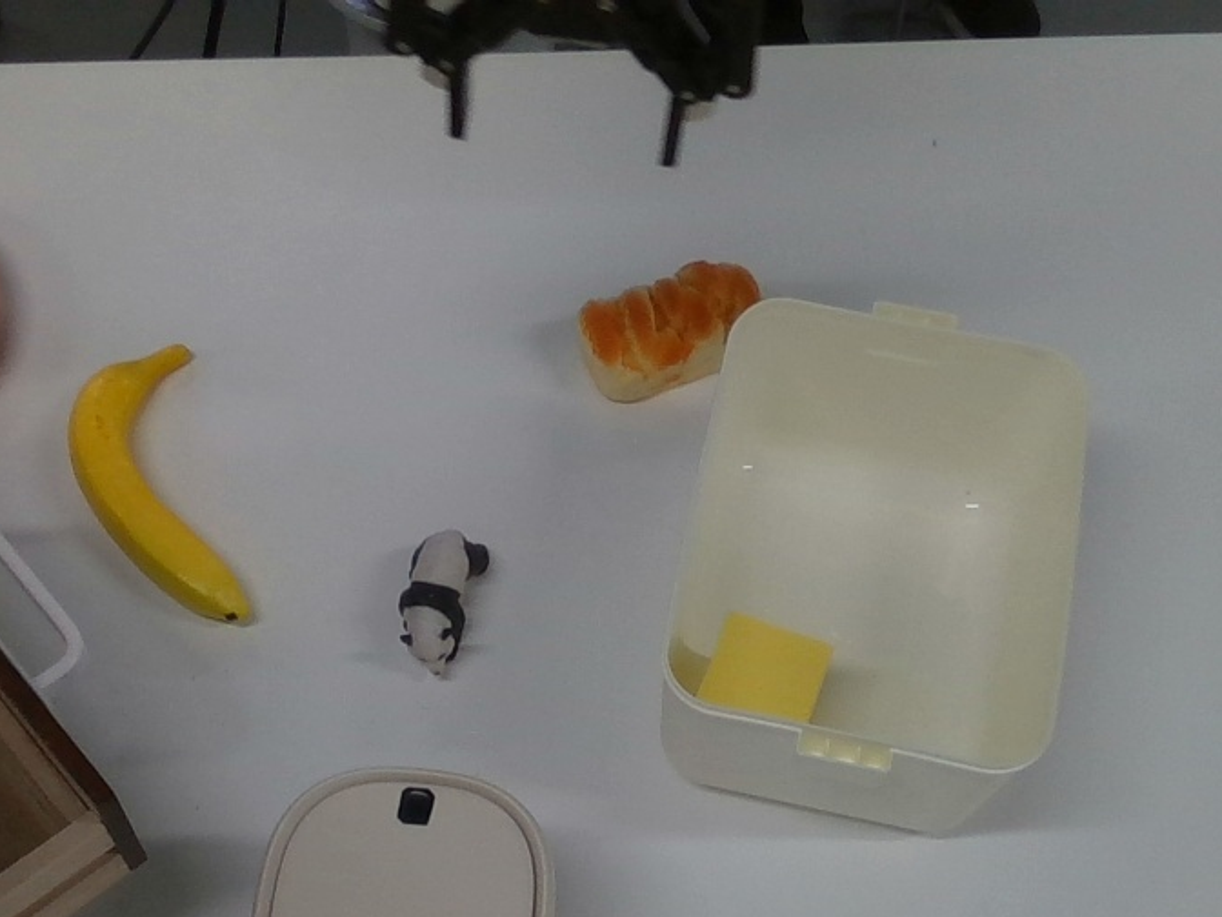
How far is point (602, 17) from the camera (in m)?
0.625
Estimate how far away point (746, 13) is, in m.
0.625
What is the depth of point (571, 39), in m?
0.647
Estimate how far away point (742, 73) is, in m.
0.651
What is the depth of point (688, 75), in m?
0.654
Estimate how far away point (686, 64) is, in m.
0.654
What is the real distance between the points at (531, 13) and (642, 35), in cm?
4.4
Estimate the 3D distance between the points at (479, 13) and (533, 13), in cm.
2.5
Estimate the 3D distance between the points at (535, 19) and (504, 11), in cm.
1.5
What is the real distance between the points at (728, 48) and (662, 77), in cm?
3.1
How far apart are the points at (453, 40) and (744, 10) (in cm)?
11.8
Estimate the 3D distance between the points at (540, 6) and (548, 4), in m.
0.010
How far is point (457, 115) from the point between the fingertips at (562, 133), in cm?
4.8
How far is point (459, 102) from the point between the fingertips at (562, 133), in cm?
4.8
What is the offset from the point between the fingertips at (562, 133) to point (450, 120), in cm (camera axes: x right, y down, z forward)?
-4.8, -0.1, -1.4
